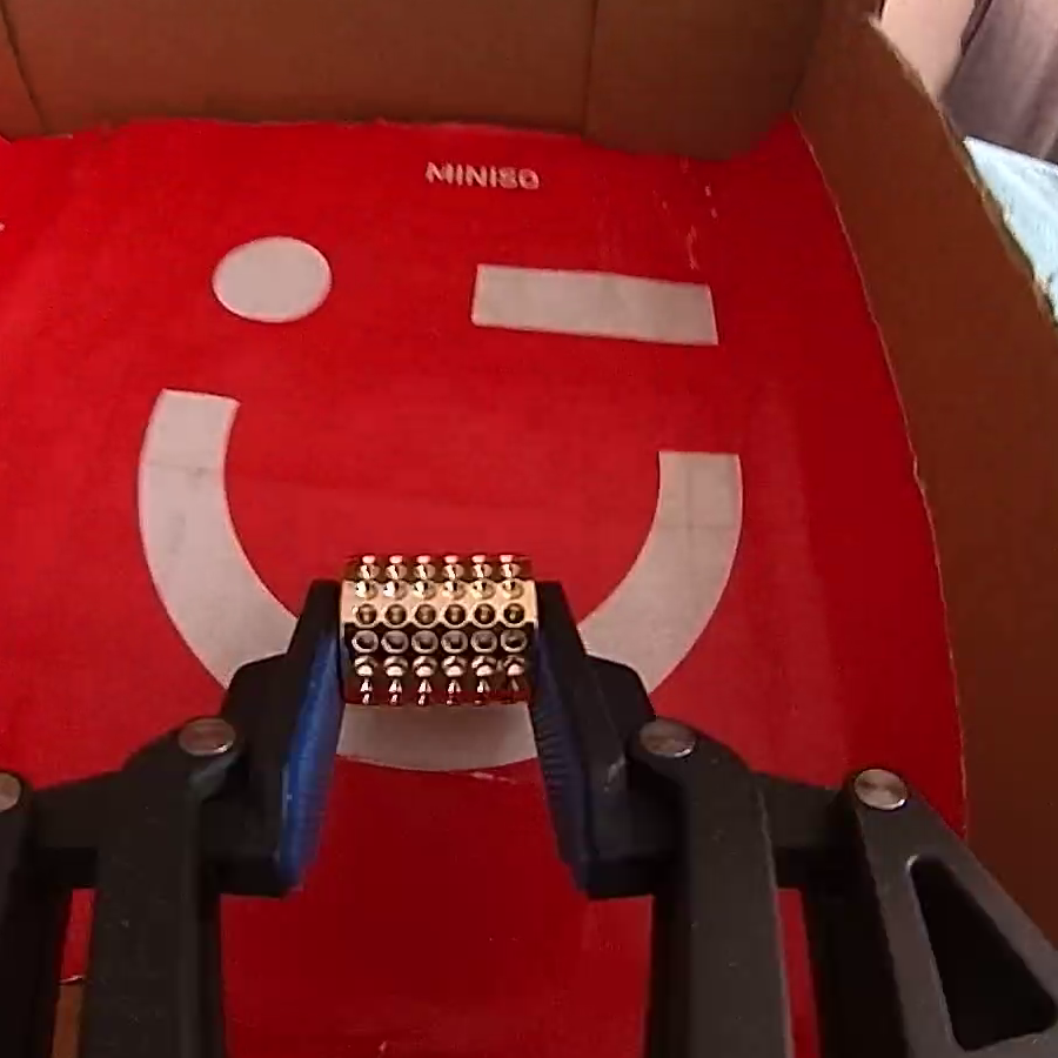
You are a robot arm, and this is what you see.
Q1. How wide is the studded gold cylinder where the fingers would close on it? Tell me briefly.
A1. To fit around the studded gold cylinder, the fingers should spread 2.9 centimeters.

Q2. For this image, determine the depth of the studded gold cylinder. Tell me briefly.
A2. Measured from the camera, the studded gold cylinder is 10.5 centimeters away.

